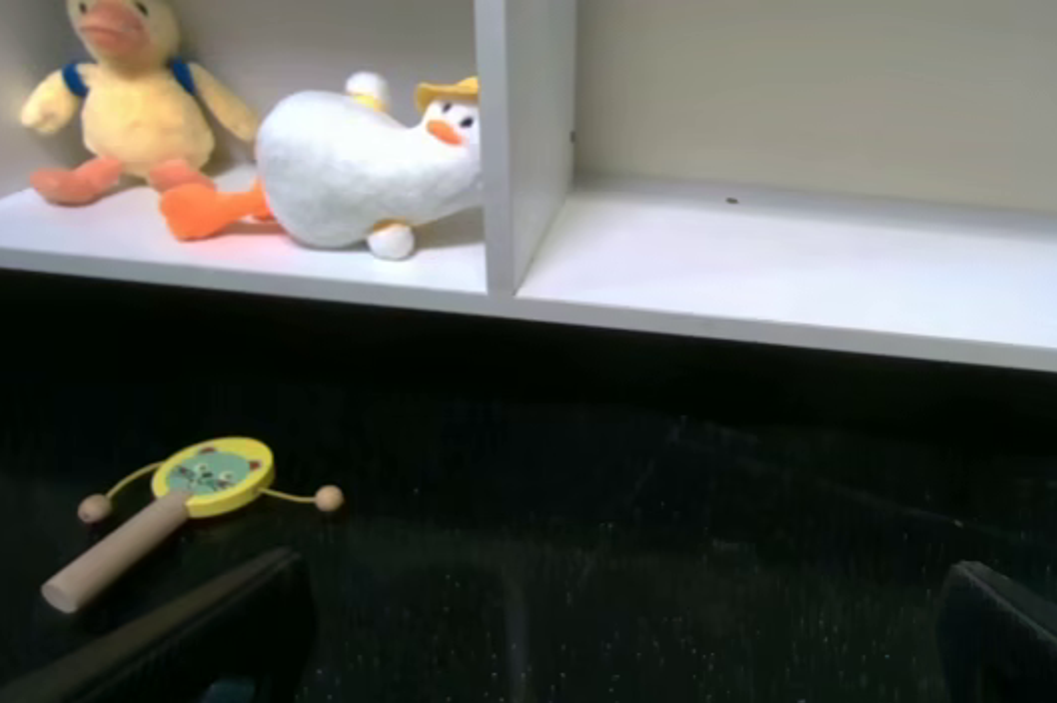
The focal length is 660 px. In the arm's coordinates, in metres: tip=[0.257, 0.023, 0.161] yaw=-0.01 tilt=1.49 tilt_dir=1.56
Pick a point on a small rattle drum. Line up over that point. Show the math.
Small rattle drum: pixel (214, 478)
Going straight down, the gripper lands: below the image
Error right in the image: about -0.192 m
Error up in the image: about 0.156 m
Image right, in the arm's axes = (cos(yaw), sin(yaw)) = (cos(-0.01), sin(-0.01)) = (1.000, -0.010)
Image up, in the arm's axes = (-sin(yaw), cos(yaw)) = (0.010, 1.000)
Move = error right * image right + error up * image up = -0.192 * (1.000, -0.010) + 0.156 * (0.010, 1.000) = (-0.190, 0.158) m
New position = tip + move = (0.257, 0.023) + (-0.190, 0.158) = (0.067, 0.181) m
Length of the move = sqrt((-0.190)^2 + 0.158^2) = 0.247 m
Lined up before moving (within 0.02 m)? 0.247 >= 0.02, so no
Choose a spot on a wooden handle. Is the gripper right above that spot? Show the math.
Wooden handle: pixel (94, 570)
Going straight down, the gripper lands: below the image
Error right in the image: about -0.207 m
Error up in the image: about 0.099 m
Image right, in the arm's axes = (cos(yaw), sin(yaw)) = (cos(-0.01), sin(-0.01)) = (1.000, -0.010)
Image up, in the arm's axes = (-sin(yaw), cos(yaw)) = (0.010, 1.000)
Move = error right * image right + error up * image up = -0.207 * (1.000, -0.010) + 0.099 * (0.010, 1.000) = (-0.206, 0.101) m
New position = tip + move = (0.257, 0.023) + (-0.206, 0.101) = (0.051, 0.124) m
Length of the move = sqrt((-0.206)^2 + 0.101^2) = 0.229 m
Lined up (within 0.02 m)? 0.229 >= 0.02, so no
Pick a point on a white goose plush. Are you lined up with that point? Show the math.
White goose plush: pixel (364, 178)
Going straight down, the gripper lands: below the image
Error right in the image: about -0.134 m
Error up in the image: about 0.249 m
Image right, in the arm's axes = (cos(yaw), sin(yaw)) = (cos(-0.01), sin(-0.01)) = (1.000, -0.010)
Image up, in the arm's axes = (-sin(yaw), cos(yaw)) = (0.010, 1.000)
Move = error right * image right + error up * image up = -0.134 * (1.000, -0.010) + 0.249 * (0.010, 1.000) = (-0.132, 0.250) m
New position = tip + move = (0.257, 0.023) + (-0.132, 0.250) = (0.125, 0.273) m
Length of the move = sqrt((-0.132)^2 + 0.250^2) = 0.283 m
Lined up (within 0.02 m)? 0.283 >= 0.02, so no
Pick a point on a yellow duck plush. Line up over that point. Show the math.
Yellow duck plush: pixel (138, 90)
Going straight down, the gripper lands: below the image
Error right in the image: about -0.291 m
Error up in the image: about 0.329 m
Image right, in the arm's axes = (cos(yaw), sin(yaw)) = (cos(-0.01), sin(-0.01)) = (1.000, -0.010)
Image up, in the arm's axes = (-sin(yaw), cos(yaw)) = (0.010, 1.000)
Move = error right * image right + error up * image up = -0.291 * (1.000, -0.010) + 0.329 * (0.010, 1.000) = (-0.288, 0.332) m
New position = tip + move = (0.257, 0.023) + (-0.288, 0.332) = (-0.031, 0.355) m
Length of the move = sqrt((-0.288)^2 + 0.332^2) = 0.440 m
Lined up before moving (within 0.02 m)? 0.440 >= 0.02, so no
